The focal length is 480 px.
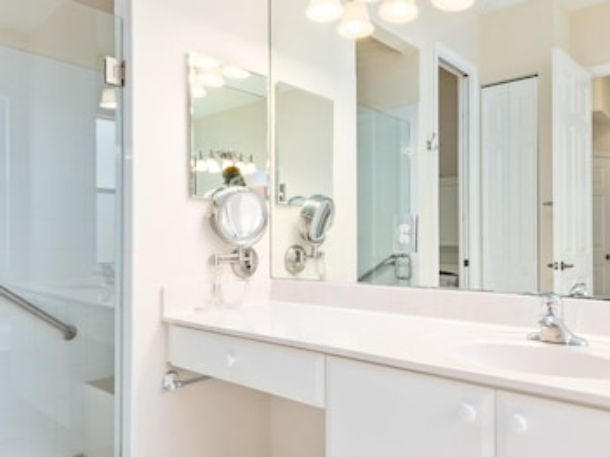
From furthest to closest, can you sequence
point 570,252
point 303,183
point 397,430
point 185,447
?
point 303,183
point 185,447
point 570,252
point 397,430

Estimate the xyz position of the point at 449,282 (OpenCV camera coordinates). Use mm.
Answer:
(504, 189, 1680)

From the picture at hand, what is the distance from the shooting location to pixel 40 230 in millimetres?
1818

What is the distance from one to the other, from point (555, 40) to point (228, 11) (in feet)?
4.00

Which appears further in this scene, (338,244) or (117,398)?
(338,244)

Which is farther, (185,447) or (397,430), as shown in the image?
(185,447)

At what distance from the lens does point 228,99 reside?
193 centimetres

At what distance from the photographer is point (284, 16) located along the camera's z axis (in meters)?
2.15

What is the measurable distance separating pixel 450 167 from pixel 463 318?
531 millimetres

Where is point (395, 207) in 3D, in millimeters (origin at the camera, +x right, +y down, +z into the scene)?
(356, -81, 1894)

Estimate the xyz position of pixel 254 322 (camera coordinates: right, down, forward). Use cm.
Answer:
(-17, 31, 158)

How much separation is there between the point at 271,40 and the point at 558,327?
5.33 feet

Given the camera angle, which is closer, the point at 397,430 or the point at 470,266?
the point at 397,430

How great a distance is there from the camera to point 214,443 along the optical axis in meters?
1.90

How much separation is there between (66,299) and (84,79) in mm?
827

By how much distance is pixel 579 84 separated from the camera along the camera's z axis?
146 centimetres

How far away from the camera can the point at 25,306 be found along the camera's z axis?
1.83m

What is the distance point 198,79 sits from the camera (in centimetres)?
183

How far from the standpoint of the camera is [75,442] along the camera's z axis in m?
1.82

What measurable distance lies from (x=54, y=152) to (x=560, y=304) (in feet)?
5.93

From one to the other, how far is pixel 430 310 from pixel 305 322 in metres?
0.44

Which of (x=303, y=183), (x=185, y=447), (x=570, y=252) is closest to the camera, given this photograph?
(x=570, y=252)

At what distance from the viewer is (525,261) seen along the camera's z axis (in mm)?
1525
